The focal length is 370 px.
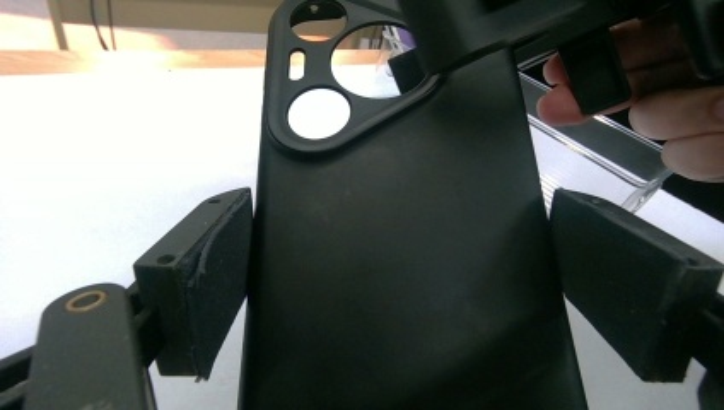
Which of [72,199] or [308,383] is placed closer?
[308,383]

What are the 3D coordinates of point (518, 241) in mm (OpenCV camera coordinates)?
(34, 8, 79)

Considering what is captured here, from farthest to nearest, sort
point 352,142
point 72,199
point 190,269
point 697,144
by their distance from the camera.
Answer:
point 72,199, point 697,144, point 352,142, point 190,269

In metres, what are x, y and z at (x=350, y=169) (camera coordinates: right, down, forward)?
(-0.002, -0.008, 0.086)

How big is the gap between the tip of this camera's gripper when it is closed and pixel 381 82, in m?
0.353

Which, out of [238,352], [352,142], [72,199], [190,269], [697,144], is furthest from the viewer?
[72,199]

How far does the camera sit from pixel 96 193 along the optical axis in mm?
211

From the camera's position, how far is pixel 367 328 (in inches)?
2.92

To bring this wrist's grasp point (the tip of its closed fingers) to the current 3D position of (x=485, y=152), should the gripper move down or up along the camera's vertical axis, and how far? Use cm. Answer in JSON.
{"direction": "up", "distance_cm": 1.9}

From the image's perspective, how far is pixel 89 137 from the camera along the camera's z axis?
24.6 cm

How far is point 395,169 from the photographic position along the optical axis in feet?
0.283

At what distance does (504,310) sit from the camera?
74 mm

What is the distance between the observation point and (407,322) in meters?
0.074

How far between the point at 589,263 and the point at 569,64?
0.102m

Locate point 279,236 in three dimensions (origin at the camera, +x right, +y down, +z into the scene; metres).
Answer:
(-0.018, 0.007, 0.082)

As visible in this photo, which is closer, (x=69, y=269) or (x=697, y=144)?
(x=697, y=144)

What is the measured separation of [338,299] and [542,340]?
1.63 inches

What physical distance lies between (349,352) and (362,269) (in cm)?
1.7

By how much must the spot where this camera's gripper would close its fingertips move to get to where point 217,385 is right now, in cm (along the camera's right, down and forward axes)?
(-6.8, 6.7, 3.6)

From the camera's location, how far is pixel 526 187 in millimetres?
85

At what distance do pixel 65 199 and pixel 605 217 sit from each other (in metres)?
0.248

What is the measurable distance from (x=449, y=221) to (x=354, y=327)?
3.0cm

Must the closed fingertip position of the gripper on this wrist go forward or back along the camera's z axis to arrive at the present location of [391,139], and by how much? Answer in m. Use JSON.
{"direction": "back", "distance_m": 0.023}

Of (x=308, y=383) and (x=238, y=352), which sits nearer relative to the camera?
(x=308, y=383)

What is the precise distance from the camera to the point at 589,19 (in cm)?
12.6

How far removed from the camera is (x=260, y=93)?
1.157ft

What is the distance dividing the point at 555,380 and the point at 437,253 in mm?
33
